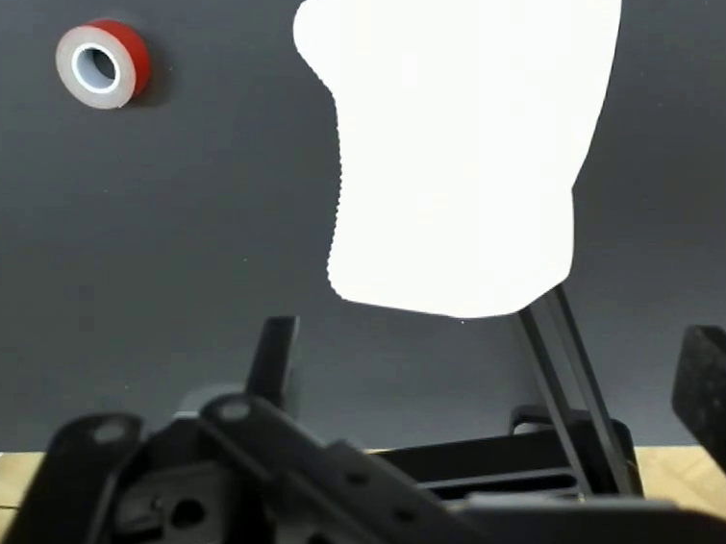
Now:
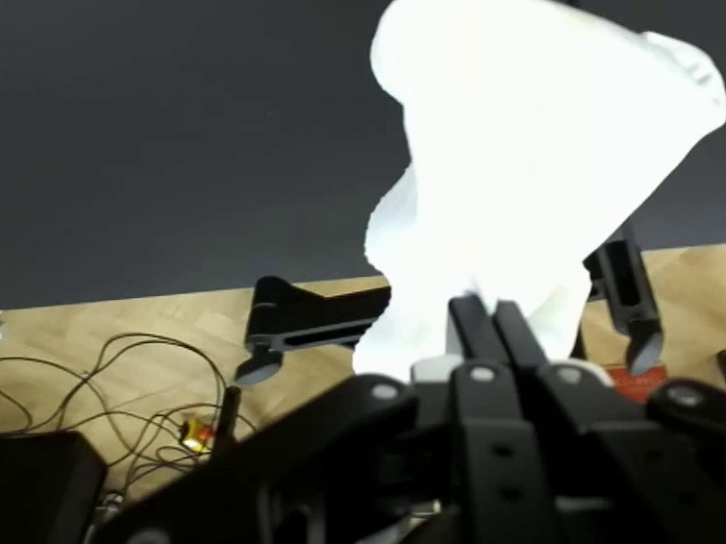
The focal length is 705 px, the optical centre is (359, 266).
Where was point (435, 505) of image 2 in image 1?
on the gripper
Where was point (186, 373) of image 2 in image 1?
hidden
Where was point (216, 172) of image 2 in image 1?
[190, 318]
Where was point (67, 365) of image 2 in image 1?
hidden
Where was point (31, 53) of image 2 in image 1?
[11, 183]
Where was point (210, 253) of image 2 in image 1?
[179, 406]
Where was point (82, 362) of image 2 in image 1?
hidden
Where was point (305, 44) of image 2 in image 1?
[285, 190]
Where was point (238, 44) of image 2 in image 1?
[218, 186]
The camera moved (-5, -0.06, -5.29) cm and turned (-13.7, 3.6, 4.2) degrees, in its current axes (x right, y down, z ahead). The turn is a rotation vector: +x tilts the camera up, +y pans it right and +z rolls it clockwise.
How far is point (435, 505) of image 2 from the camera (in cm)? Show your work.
Same point in image 1: it moves with the camera, so can't triangulate
Estimated depth: about 12.6 cm
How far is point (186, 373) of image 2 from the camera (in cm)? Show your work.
Same point in image 1: hidden, so can't triangulate
Estimated depth: about 204.8 cm
